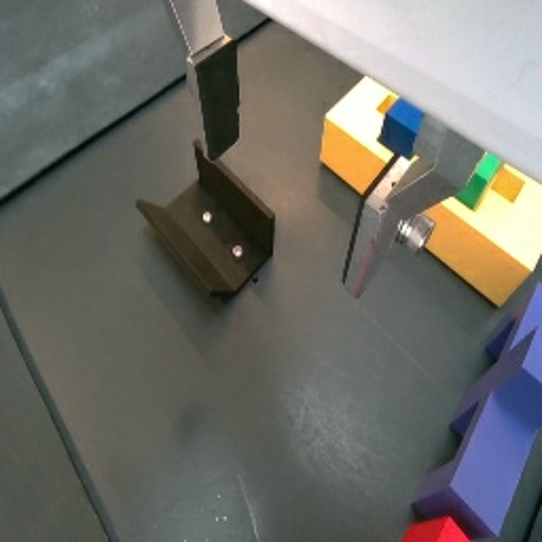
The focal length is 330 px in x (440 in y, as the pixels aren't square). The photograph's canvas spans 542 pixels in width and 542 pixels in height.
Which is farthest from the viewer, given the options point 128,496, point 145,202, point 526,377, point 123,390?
point 145,202

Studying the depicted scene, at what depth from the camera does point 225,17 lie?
1.706 ft

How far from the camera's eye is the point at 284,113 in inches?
18.04

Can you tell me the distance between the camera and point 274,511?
25.7 centimetres

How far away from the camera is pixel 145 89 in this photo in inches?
18.56

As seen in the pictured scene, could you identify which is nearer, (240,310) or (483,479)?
(483,479)

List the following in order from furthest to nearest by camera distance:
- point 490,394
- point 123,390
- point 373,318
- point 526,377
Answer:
1. point 373,318
2. point 123,390
3. point 490,394
4. point 526,377

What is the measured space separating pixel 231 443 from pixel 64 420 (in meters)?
0.148

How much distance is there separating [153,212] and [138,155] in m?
0.114

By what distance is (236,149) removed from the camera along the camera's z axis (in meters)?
0.428

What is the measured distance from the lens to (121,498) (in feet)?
0.856

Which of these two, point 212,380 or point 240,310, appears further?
point 240,310

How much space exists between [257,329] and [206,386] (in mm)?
62

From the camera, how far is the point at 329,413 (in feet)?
0.944

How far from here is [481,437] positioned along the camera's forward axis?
0.706ft

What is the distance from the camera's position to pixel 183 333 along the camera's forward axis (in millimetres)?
320

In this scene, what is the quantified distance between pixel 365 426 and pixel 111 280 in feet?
0.892

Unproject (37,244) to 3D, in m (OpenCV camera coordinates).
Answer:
(-0.254, -0.022, 0.365)

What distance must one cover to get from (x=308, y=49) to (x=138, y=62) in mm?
265

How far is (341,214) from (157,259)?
0.210 meters

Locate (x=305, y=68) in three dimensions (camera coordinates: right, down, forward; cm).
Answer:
(6.3, -23.2, 50.4)

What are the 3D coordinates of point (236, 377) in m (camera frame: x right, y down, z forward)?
(-0.026, 0.074, 0.302)
